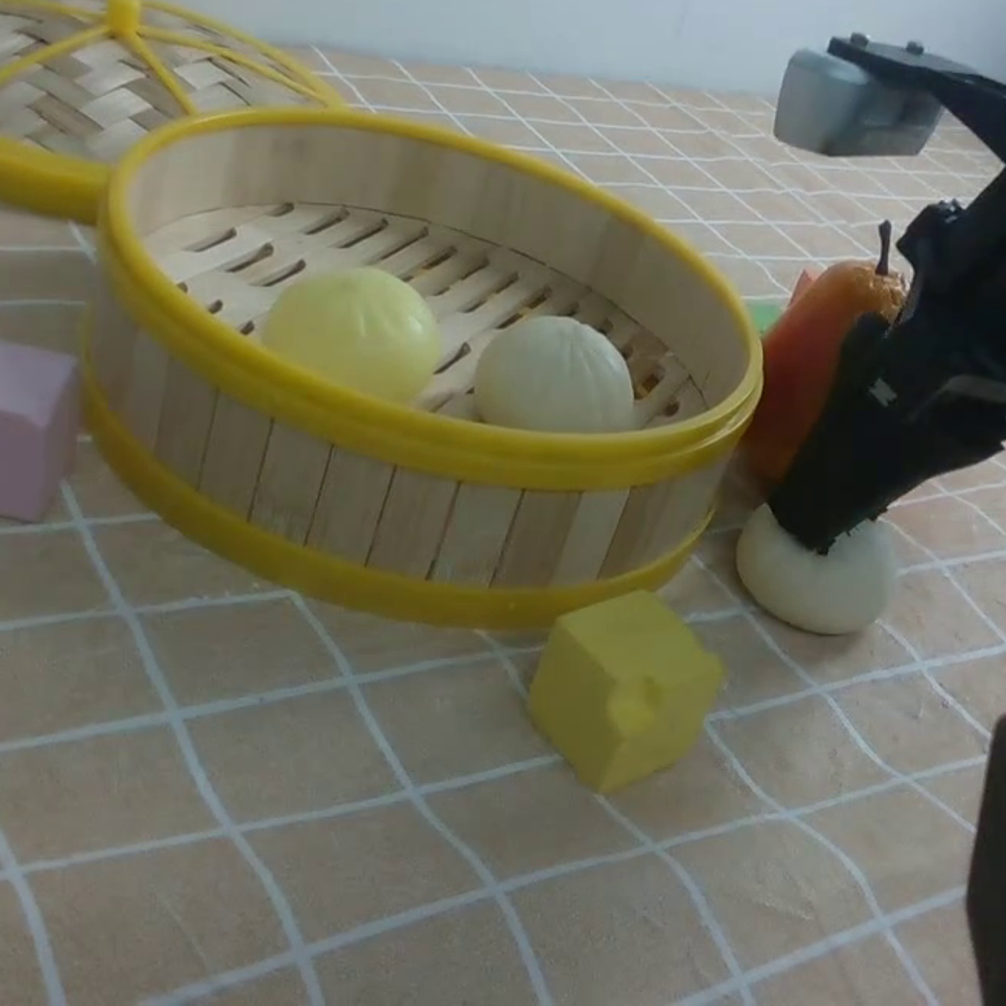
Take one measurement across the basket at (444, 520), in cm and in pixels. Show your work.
Real size ≈ 19.2 cm
Opposite edges: (98, 290), (728, 454)
Size in the image = √((728 − 98)² + (454 − 290)²) = 651 px
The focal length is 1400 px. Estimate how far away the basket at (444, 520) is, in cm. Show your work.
Distance = focal length × real size / size in the image = 1400 × 19.2 / 651 = 41.3 cm
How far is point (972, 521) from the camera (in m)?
0.553
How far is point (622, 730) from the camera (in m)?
0.356
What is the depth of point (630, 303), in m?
0.549
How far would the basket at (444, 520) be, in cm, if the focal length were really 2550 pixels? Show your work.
Distance = focal length × real size / size in the image = 2550 × 19.2 / 651 = 75.2 cm
